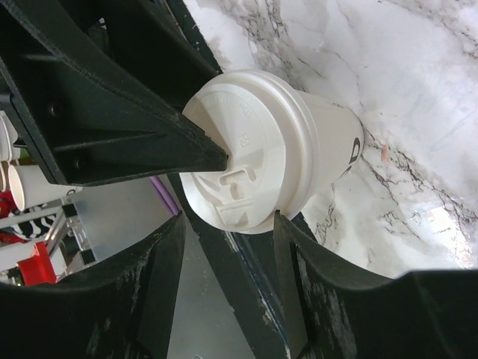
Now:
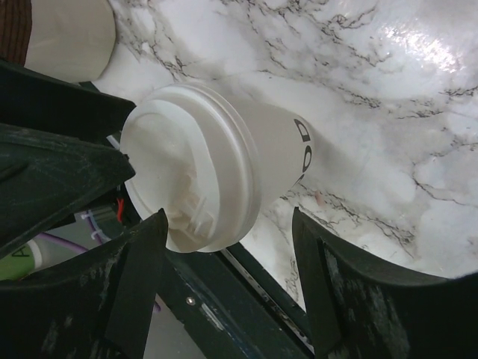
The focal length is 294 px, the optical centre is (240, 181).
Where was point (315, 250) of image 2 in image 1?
on the gripper
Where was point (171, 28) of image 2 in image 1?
out of view
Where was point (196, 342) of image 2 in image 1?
[206, 256]
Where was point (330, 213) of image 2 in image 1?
[391, 172]
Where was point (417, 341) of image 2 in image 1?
on the gripper
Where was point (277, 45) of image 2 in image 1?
out of view
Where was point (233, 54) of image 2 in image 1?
out of view
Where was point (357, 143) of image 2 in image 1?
[456, 104]
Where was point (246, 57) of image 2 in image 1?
out of view
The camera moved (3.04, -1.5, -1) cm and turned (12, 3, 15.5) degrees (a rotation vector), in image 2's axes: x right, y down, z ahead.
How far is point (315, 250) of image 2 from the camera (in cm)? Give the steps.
Same point in image 1: it moves with the camera, so can't triangulate
Depth ≈ 10.2 cm
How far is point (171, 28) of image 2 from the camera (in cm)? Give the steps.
Same point in image 1: out of view, so can't triangulate
Depth ≈ 28.8 cm
